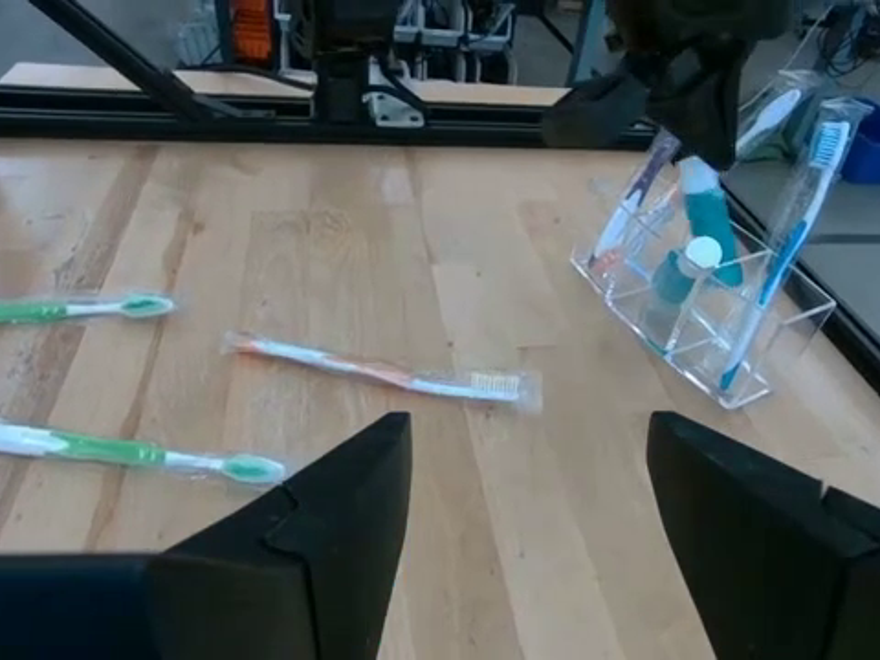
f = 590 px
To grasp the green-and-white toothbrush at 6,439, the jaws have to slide left.
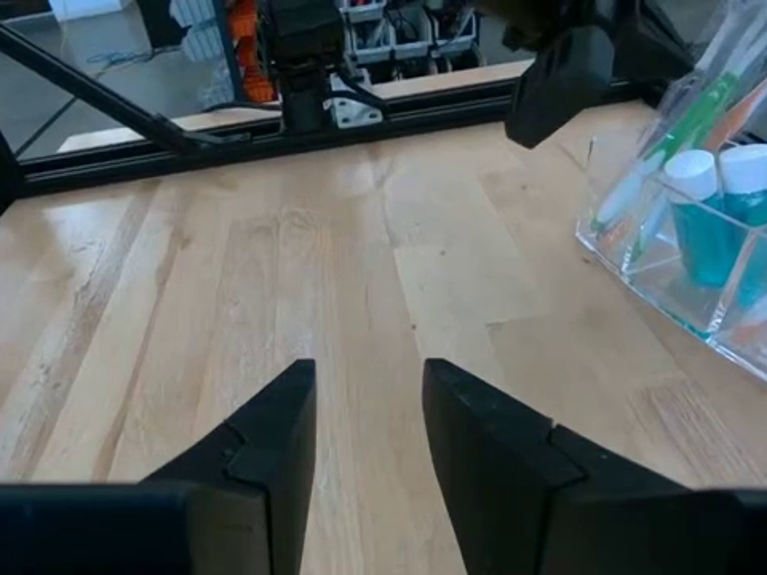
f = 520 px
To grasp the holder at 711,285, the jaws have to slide right.
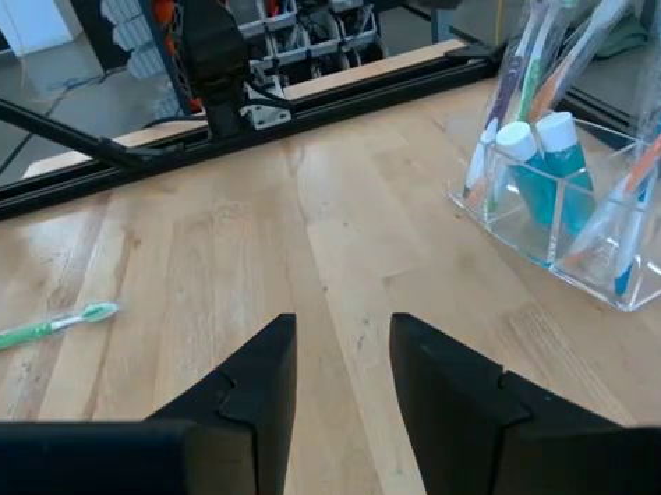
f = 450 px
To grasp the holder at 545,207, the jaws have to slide right.
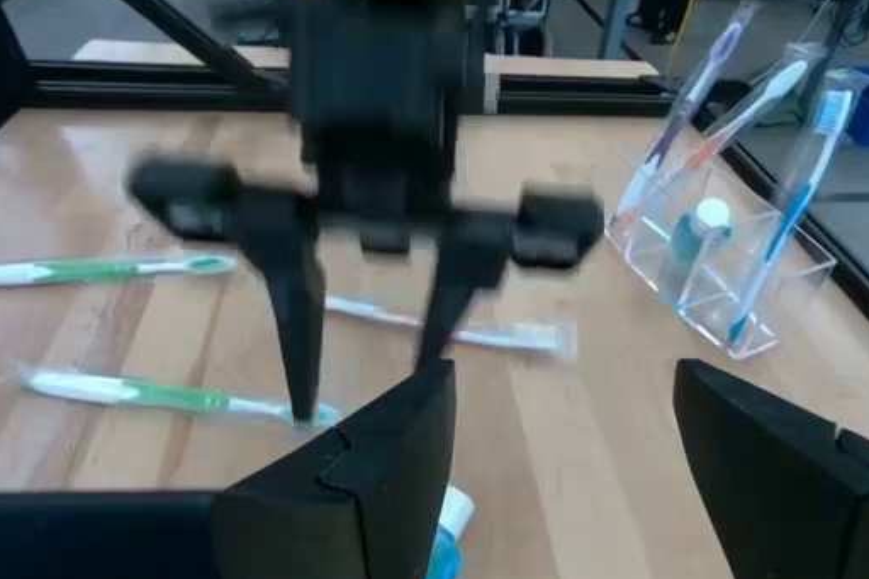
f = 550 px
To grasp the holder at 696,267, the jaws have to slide right.
